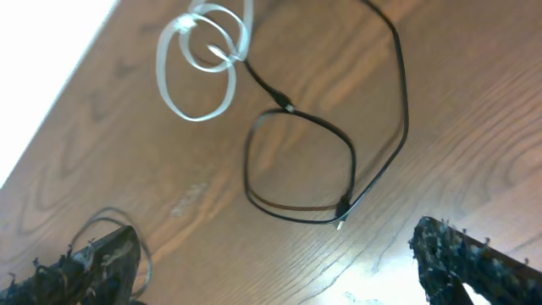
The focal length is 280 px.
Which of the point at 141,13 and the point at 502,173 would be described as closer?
the point at 502,173

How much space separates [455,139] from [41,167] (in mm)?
680

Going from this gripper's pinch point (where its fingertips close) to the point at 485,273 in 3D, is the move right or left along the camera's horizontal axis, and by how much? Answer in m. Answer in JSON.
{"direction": "right", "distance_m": 0.051}

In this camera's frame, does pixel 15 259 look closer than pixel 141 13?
No

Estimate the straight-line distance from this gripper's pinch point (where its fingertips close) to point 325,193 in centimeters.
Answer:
25.4

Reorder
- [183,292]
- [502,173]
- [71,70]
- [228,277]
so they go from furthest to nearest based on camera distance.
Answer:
[71,70], [183,292], [228,277], [502,173]

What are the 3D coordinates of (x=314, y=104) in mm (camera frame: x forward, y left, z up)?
(334, -56, 57)

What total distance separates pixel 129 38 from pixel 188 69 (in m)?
0.120

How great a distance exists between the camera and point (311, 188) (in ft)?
1.130

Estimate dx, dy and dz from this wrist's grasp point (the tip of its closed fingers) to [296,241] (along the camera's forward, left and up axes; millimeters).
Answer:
(262, -37, -82)

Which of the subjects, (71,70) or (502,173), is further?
(71,70)

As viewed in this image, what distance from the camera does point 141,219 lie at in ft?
1.466

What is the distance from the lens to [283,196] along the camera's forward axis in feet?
1.175

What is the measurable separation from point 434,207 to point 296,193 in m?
0.155

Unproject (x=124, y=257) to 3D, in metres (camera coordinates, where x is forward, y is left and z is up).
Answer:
(0.087, 0.046, -0.034)

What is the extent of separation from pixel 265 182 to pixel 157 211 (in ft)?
0.628

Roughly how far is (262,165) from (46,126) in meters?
0.440

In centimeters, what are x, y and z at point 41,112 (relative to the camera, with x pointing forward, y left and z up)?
(49.7, 41.4, 7.1)

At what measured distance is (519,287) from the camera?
5.7 cm

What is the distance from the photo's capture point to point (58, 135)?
500 millimetres

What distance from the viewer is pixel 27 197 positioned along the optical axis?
54.8 cm

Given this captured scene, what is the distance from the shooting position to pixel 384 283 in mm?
323

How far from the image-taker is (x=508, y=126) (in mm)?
270

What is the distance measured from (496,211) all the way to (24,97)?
67.7cm

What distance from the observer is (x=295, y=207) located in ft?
1.160

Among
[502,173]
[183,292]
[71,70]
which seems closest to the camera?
[502,173]

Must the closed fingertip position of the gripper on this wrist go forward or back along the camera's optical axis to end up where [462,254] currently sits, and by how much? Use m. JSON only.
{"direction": "back", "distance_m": 0.023}
